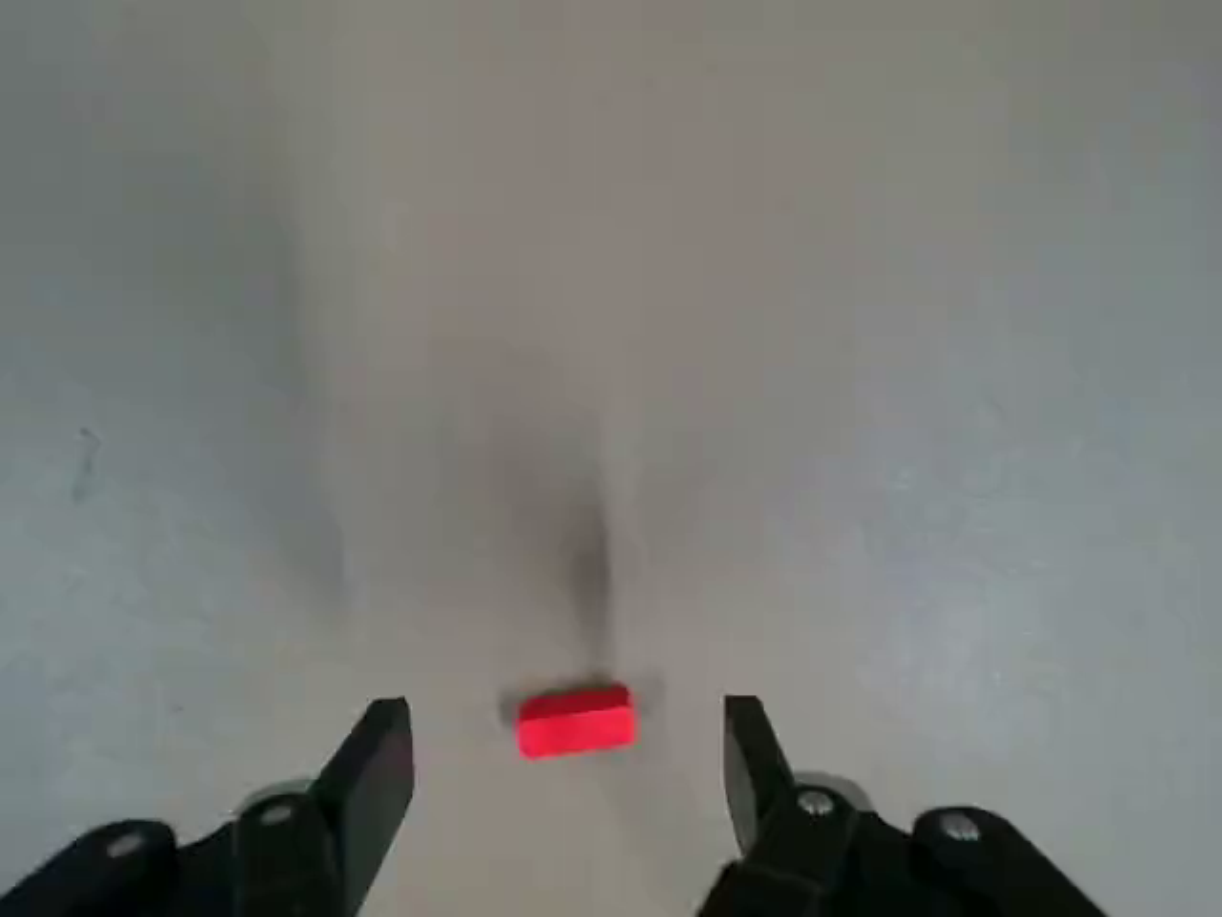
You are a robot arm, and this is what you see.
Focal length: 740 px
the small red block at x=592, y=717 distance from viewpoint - 0.20 m.
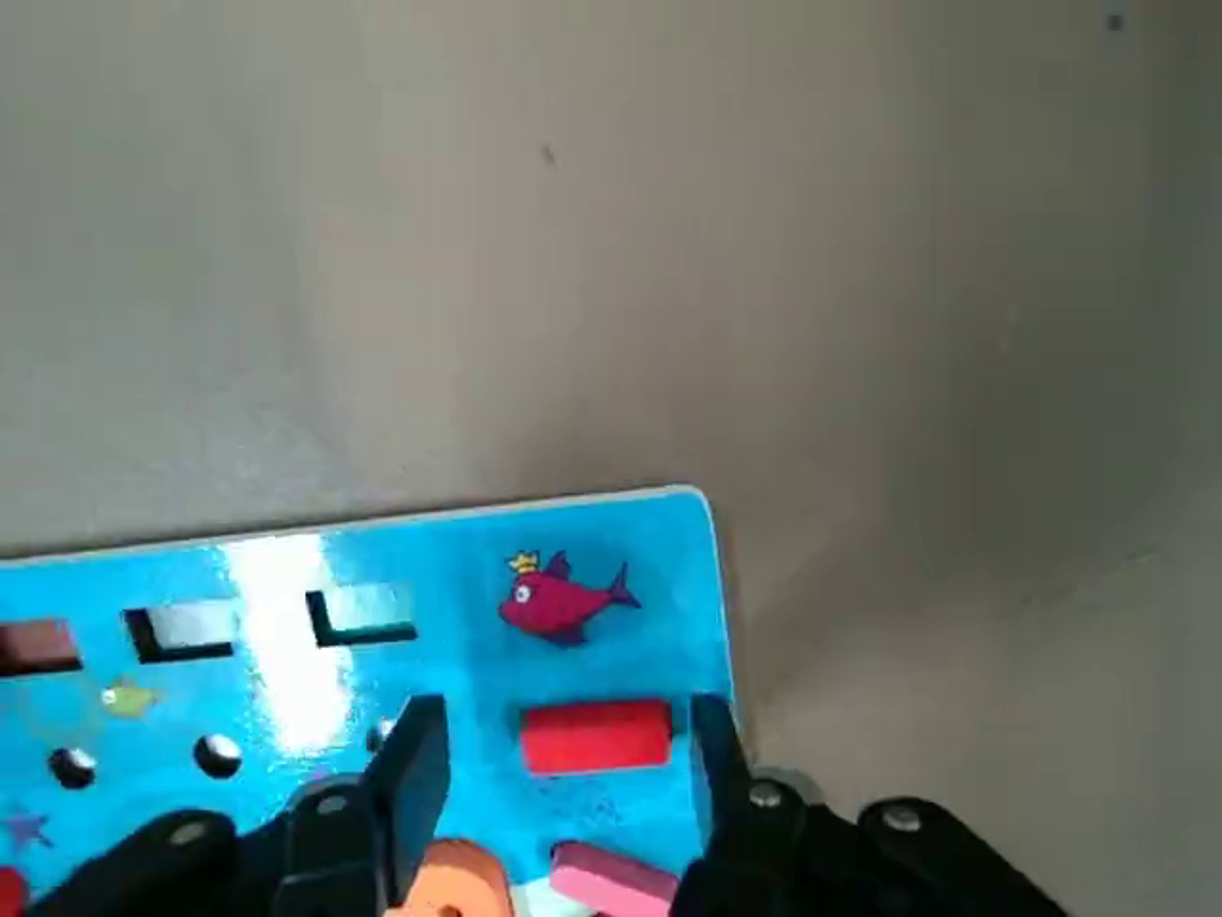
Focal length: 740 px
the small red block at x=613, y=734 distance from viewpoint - 0.16 m.
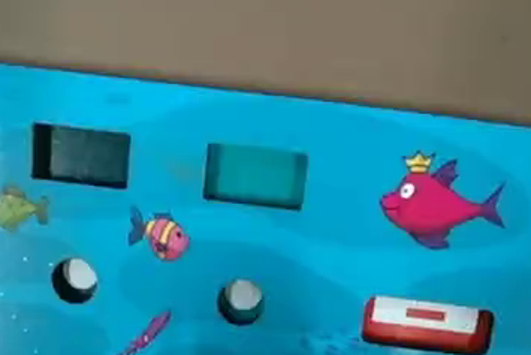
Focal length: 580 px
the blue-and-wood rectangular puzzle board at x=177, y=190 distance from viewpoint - 0.15 m.
